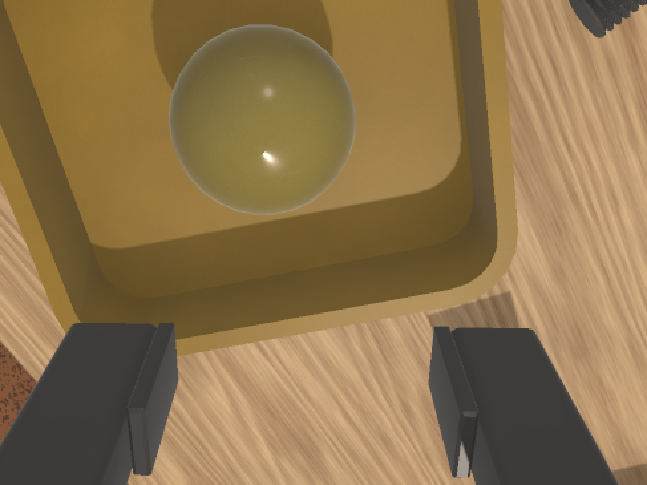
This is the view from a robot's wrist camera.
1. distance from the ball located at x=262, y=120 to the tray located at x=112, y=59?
84 millimetres.
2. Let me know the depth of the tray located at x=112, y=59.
272 millimetres.
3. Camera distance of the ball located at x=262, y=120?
221 millimetres.
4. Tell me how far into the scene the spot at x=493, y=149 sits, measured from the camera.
251 millimetres.
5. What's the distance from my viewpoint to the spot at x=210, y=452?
352 millimetres.
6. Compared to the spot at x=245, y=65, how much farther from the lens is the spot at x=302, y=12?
45 millimetres.
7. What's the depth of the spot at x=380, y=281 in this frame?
288 millimetres.
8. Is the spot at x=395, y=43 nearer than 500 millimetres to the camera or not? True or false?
True.
